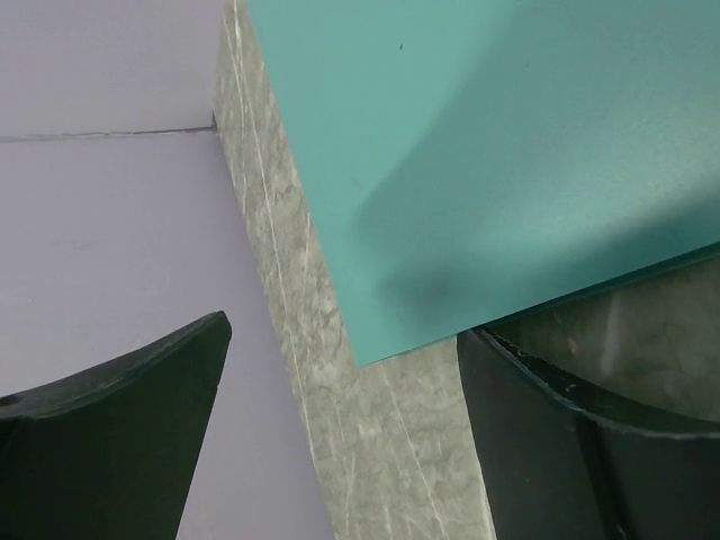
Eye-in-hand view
How far away from the viewer does pixel (540, 271) sit? Answer in a sentence.
Along the camera's viewing axis, pixel (540, 271) is 111 mm out.
Say the depth of pixel (566, 470). Answer in a sentence.
Pixel (566, 470) is at a depth of 71 mm.
Pixel (575, 519) vs pixel (213, 441): is the first one nearer the camera? (yes/no)
Yes.
What is the depth value of pixel (636, 250)? Answer in a sentence.
Pixel (636, 250) is at a depth of 90 mm.
